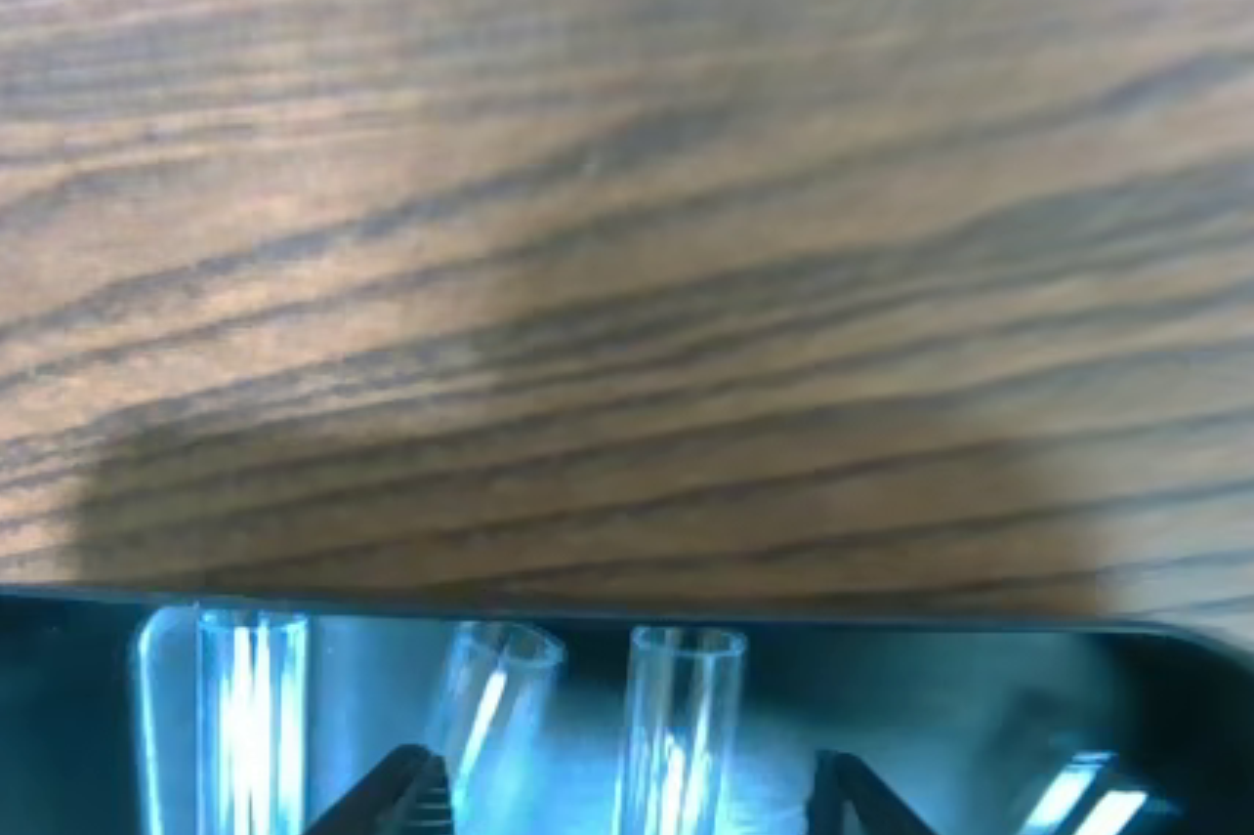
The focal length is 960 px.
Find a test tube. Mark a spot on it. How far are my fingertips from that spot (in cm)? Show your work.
Where the fingertips would meet: at (632, 798), depth ≈ 9.8 cm
Test tube: at (689, 660), depth ≈ 15.0 cm
Ahead = object depth - fingertip depth = 15.0 - 9.8 = 5.2 cm
Right of the fingertips ≈ 0.9 cm
Down from the fingertips ≈ -0.6 cm
Distance = sqrt(ahead^2 + right^2 + down^2) = sqrt(5.2^2 + 0.9^2 + (-0.6)^2) = 5.3 cm
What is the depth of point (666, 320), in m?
0.15
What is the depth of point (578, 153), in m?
0.15
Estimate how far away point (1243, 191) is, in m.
0.13
